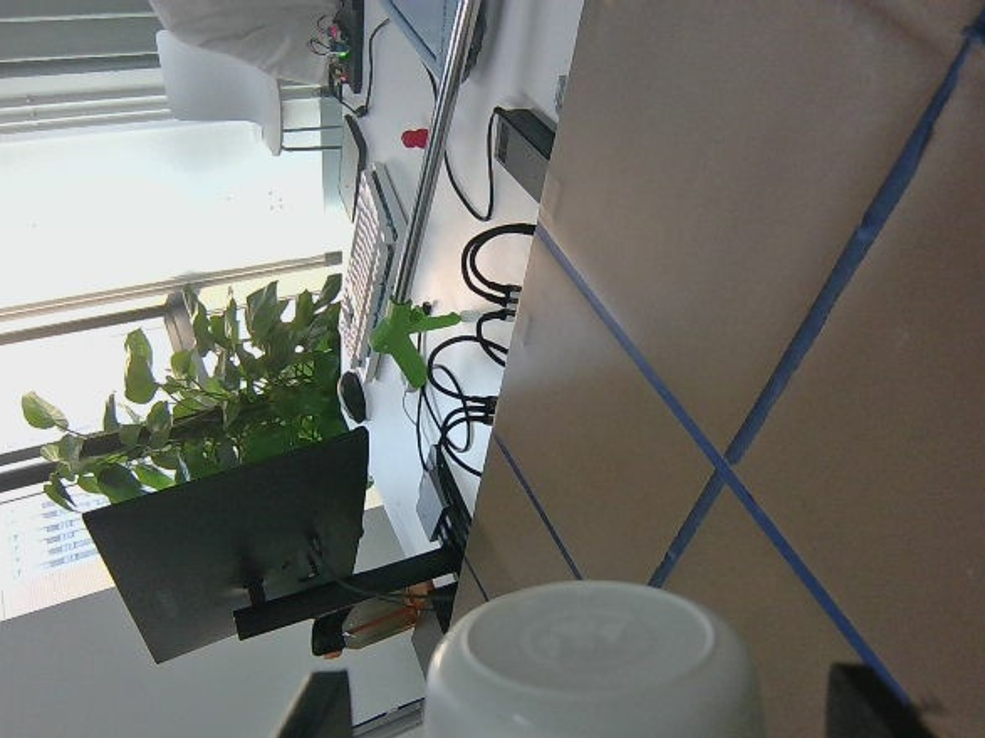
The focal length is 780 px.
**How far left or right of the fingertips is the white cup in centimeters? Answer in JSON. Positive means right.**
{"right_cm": -0.3}

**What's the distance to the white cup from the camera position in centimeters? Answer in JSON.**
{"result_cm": 13.3}

